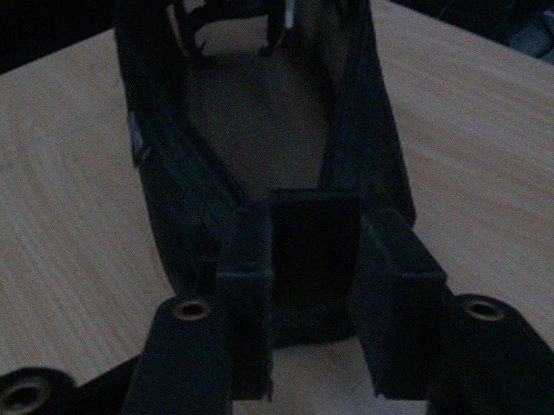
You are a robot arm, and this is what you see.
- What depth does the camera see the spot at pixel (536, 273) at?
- 17.7 cm.
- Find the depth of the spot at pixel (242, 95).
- 25.1 cm.
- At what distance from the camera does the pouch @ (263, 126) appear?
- 23.6 cm.
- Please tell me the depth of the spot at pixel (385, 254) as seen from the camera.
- 8.0 cm.
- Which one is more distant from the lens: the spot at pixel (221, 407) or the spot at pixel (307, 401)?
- The spot at pixel (307, 401).
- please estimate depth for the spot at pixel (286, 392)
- 14.8 cm.
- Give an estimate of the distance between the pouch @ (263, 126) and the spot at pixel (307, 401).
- 13.9 cm.
